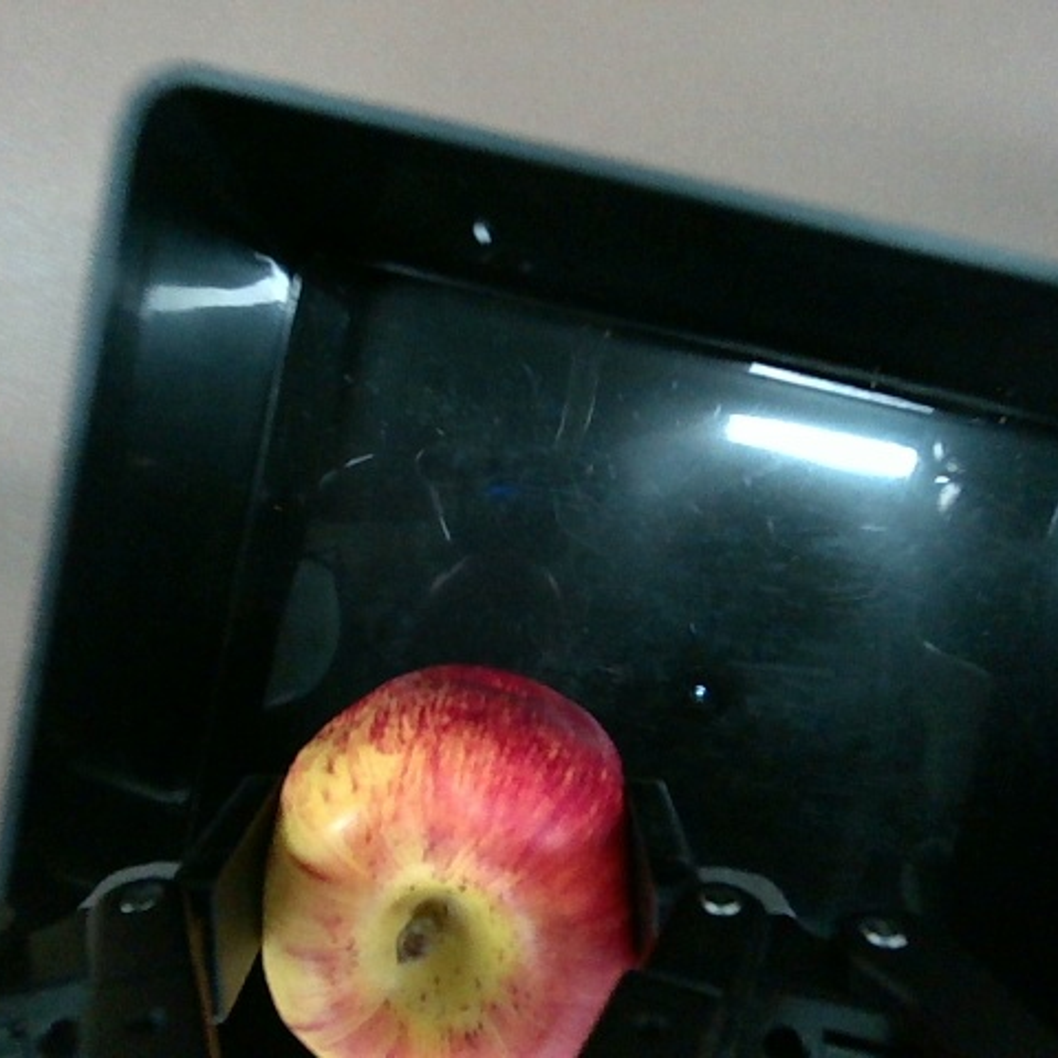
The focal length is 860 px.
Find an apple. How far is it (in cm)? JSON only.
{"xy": [455, 867], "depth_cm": 13.5}
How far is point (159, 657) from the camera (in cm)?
22.7
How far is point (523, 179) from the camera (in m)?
0.170
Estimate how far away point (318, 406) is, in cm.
26.3
